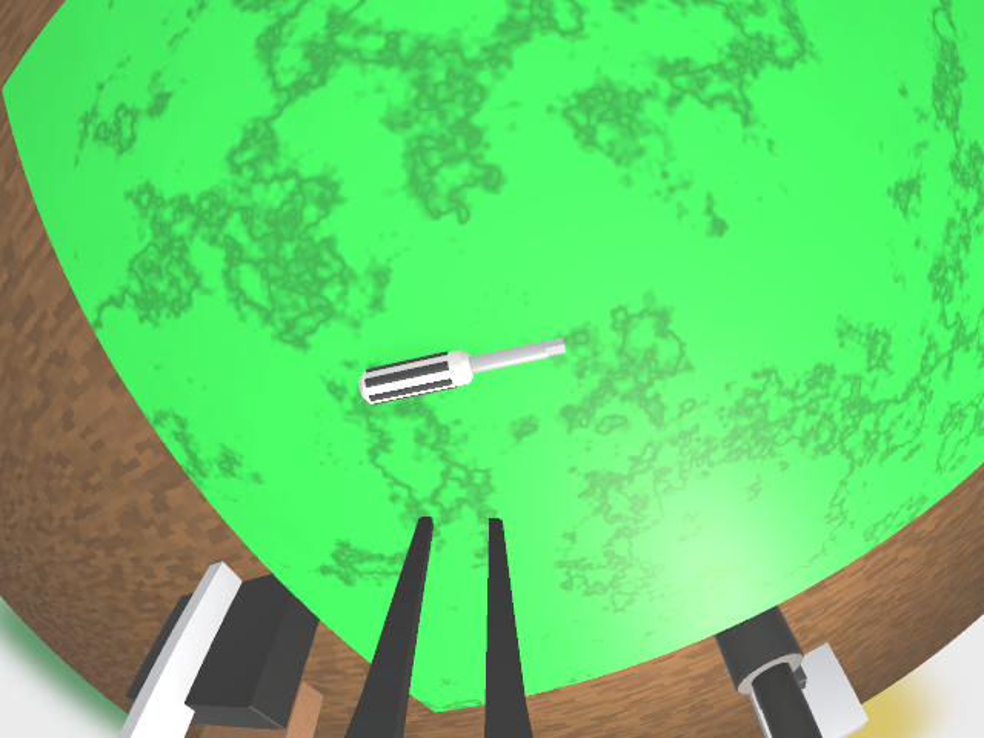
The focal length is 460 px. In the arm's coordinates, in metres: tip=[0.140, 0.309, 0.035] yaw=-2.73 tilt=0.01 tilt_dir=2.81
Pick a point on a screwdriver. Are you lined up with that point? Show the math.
Screwdriver: at (445, 371)
Where the gripper would land: (473, 370)
Offset right in the picture ≈ -0.014 m
Offset up in the picture ≈ 0.007 m
Picture right, in the arm's axes = (cos(yaw), sin(yaw)) = (cos(-2.73), sin(-2.73)) = (-0.916, -0.400)
Picture up, in the arm's axes = (-sin(yaw), cos(yaw)) = (0.400, -0.916)
Move = offset right × picture right + offset up × picture up = -0.014 × (-0.916, -0.400) + 0.007 × (0.400, -0.916) = (0.016, -0.001) m
Target = tip + move = (0.140, 0.309) + (0.016, -0.001) = (0.156, 0.308) m
Distance to move = √(0.016² + (-0.001)²) = 0.016 m
Lined up (within 0.02 m)? 0.016 < 0.02, so yes
